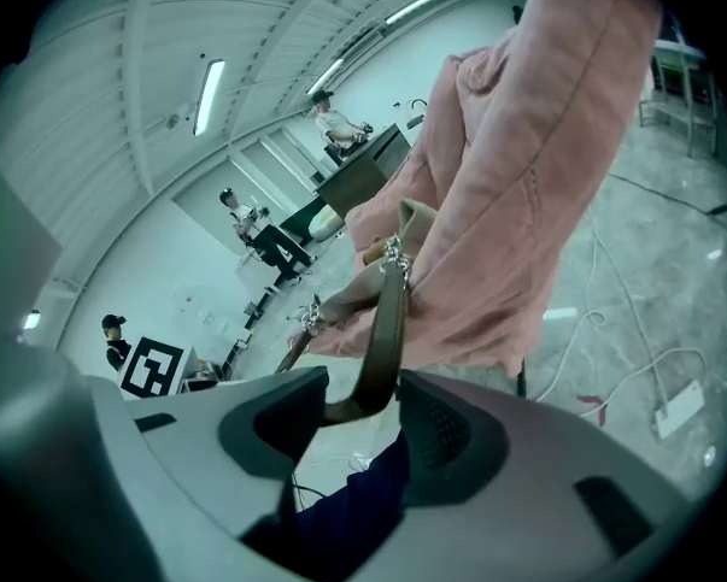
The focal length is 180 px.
Which of these is closer to the viewer: the spot at 304,224 or the spot at 259,347? the spot at 259,347
Which of these is closer to the viewer: the spot at 195,301 or the spot at 211,246? the spot at 195,301
Which of these is closer to the viewer: the spot at 198,292 or the spot at 347,200? the spot at 347,200
Determine whether the spot at 294,200 is positioned at a distance of less than 20 ft from the camera. True or false? true
